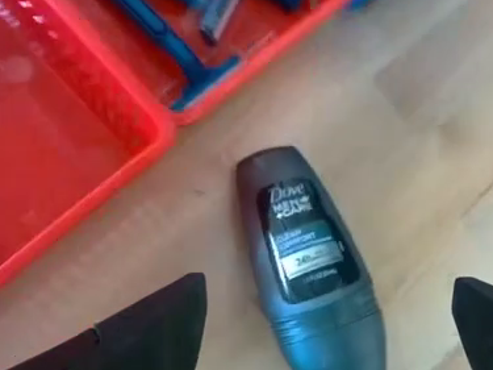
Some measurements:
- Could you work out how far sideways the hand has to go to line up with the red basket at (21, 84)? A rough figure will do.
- Left 127 mm
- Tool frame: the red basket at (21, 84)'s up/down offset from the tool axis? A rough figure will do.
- Up 47 mm
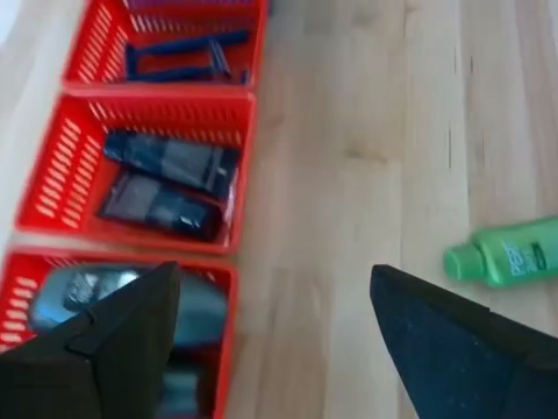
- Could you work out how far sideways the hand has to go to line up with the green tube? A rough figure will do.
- Right 165 mm
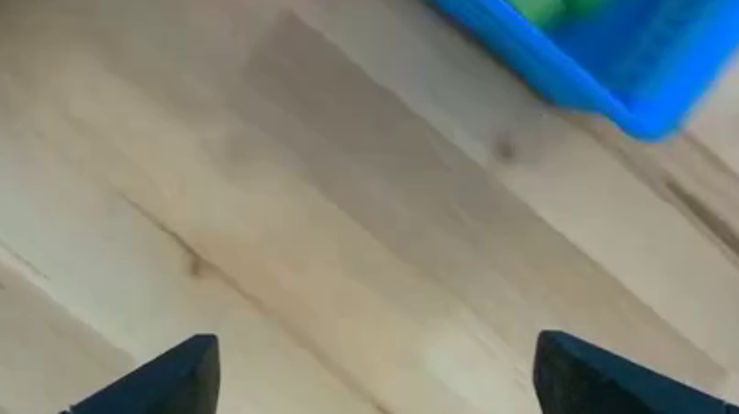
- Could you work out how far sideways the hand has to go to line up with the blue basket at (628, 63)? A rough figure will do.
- Right 88 mm
